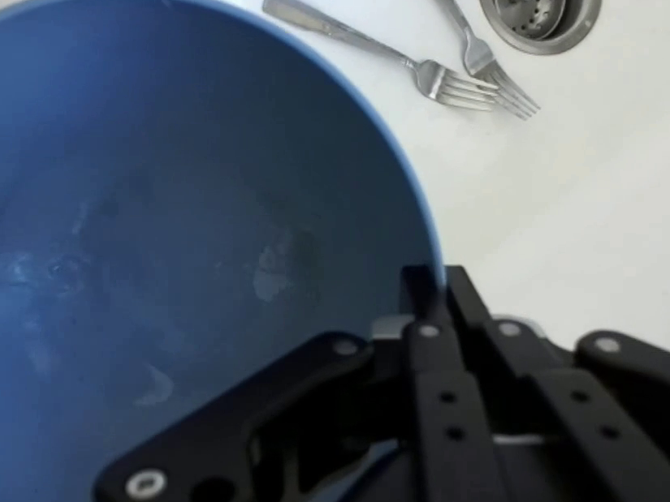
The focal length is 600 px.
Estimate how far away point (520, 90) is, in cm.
46.7
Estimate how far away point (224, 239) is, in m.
0.208
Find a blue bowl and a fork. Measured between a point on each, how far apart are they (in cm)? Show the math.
Blue bowl: at (134, 211), depth: about 20.4 cm
Fork: at (448, 87), depth: about 45.7 cm
Difference in the image plane: about 19.2 cm
Depth difference = 45.7 - 20.4 = 25.3 cm
Distance = sqrt(difference in the image plane^2 + depth difference^2) = sqrt(19.2^2 + 25.3^2) = 31.8 cm
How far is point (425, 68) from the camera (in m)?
0.453
